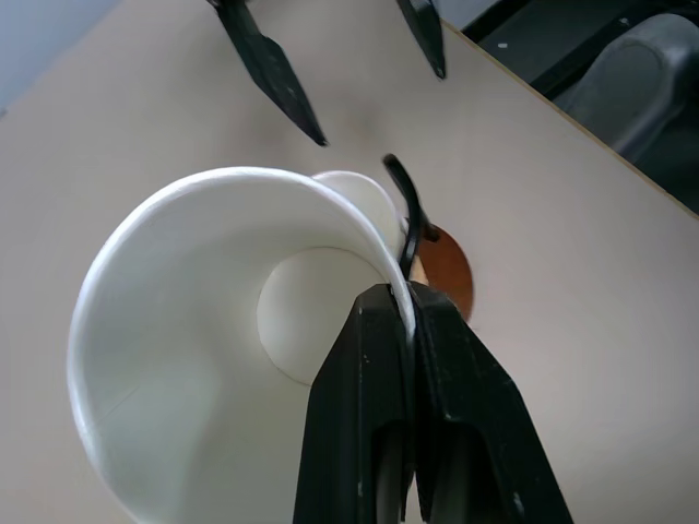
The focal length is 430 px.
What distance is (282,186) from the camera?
73 mm

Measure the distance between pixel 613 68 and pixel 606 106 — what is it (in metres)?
0.036

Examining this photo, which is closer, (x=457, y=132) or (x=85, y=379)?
(x=85, y=379)

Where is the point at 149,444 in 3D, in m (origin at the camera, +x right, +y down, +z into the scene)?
(-0.043, 0.039, 0.092)

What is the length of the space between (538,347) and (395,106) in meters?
0.208

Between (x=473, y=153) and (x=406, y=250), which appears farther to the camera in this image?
(x=473, y=153)

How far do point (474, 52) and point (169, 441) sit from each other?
0.338 meters

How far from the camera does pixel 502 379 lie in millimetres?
64

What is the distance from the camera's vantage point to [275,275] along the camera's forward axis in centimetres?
15.2

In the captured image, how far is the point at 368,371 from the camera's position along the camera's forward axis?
0.209 feet

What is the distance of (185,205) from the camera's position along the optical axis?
0.261 ft

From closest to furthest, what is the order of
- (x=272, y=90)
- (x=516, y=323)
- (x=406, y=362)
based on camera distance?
1. (x=406, y=362)
2. (x=272, y=90)
3. (x=516, y=323)

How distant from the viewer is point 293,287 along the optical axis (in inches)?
5.97

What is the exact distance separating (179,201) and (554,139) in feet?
0.933

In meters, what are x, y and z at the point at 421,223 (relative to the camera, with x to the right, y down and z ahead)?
(0.027, -0.016, 0.166)

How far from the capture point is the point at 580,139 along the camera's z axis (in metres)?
0.287

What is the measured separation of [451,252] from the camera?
0.287m

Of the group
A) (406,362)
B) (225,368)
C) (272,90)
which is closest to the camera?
(406,362)

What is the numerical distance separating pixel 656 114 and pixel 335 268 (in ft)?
1.361

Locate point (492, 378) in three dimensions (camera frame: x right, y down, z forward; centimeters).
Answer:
(2.1, 1.7, 6.4)

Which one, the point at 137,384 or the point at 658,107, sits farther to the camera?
the point at 658,107

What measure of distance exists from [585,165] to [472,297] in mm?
116

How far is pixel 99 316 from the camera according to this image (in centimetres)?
8.3
